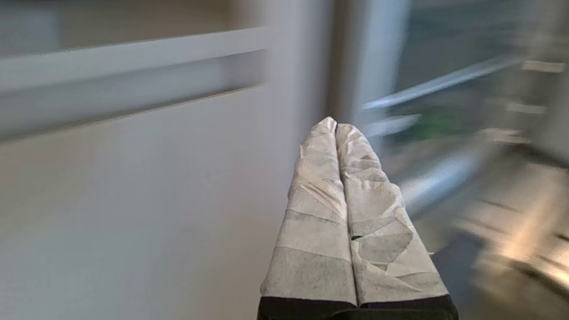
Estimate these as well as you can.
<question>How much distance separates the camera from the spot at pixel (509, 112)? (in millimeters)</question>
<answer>699 millimeters</answer>
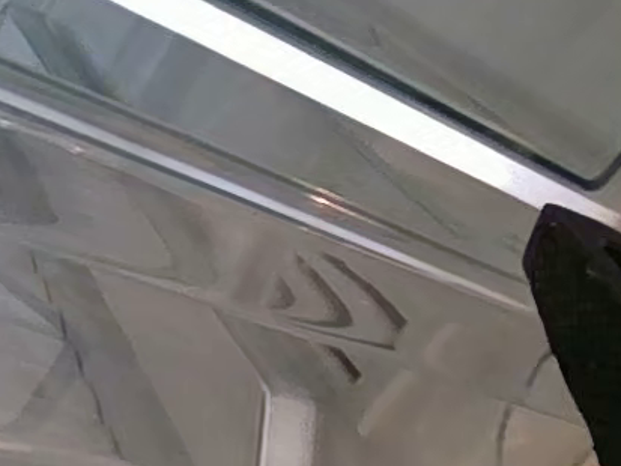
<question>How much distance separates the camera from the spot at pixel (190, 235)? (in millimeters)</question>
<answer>263 millimeters</answer>
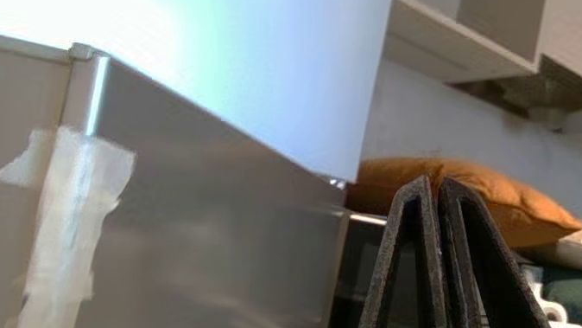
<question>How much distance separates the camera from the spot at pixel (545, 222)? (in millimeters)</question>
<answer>1116 millimeters</answer>
